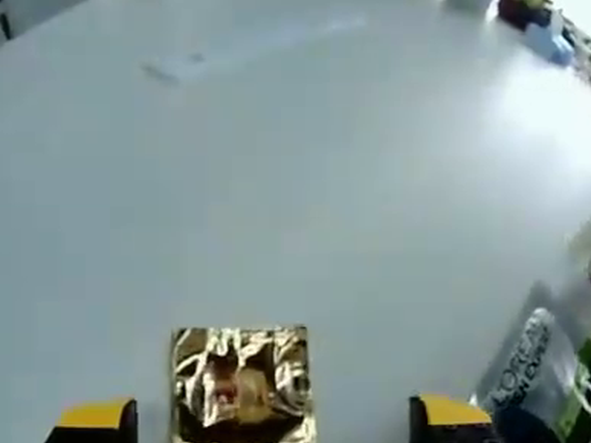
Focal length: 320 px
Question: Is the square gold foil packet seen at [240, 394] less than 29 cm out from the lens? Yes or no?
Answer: yes

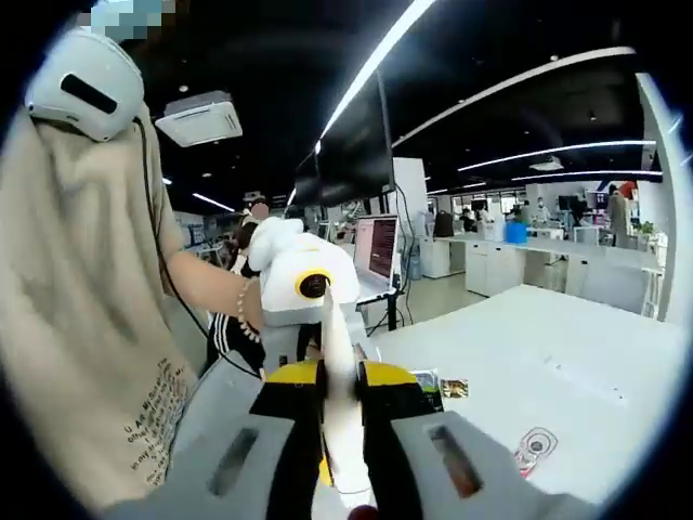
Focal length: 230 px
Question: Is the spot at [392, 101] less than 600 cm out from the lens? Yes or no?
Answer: yes

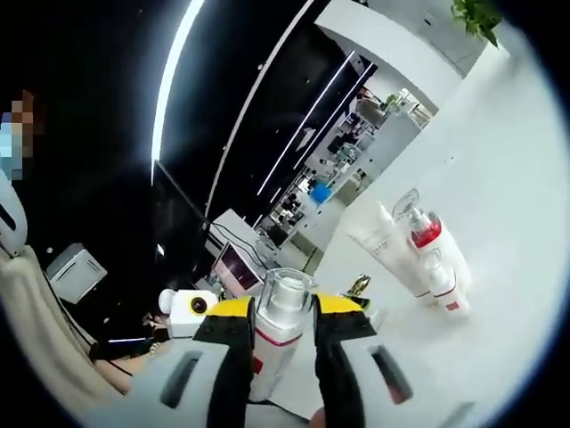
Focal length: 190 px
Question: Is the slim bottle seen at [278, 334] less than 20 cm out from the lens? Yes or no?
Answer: yes

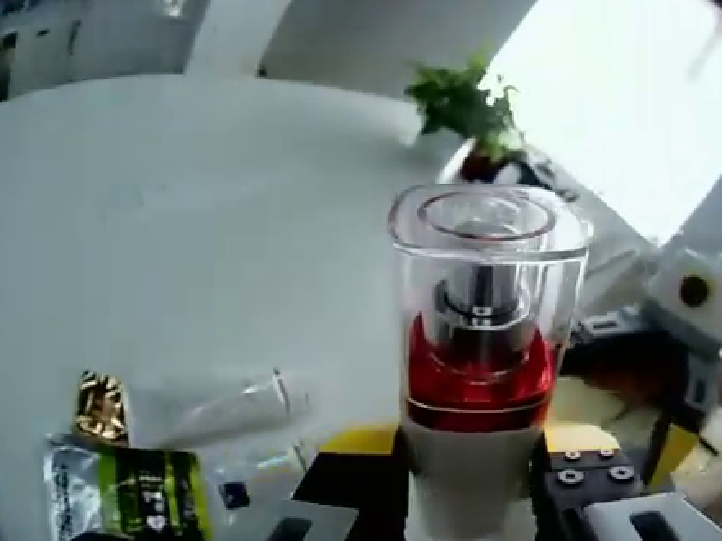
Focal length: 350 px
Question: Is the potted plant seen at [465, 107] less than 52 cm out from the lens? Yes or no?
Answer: no

